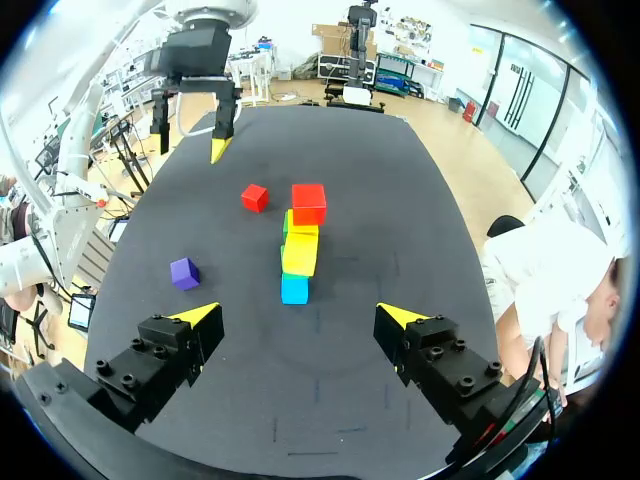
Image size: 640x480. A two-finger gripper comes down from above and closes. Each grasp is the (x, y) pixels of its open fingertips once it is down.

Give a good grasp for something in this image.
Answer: [[286, 204], [325, 260]]

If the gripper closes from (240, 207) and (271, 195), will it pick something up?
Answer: Yes

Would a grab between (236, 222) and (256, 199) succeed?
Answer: No

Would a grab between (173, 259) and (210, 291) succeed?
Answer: Yes

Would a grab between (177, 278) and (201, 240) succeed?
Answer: No

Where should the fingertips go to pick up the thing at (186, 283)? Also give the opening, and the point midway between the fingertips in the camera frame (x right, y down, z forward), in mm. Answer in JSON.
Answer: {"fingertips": [[181, 298], [195, 257]], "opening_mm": 64, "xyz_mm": [-164, 62, 256]}

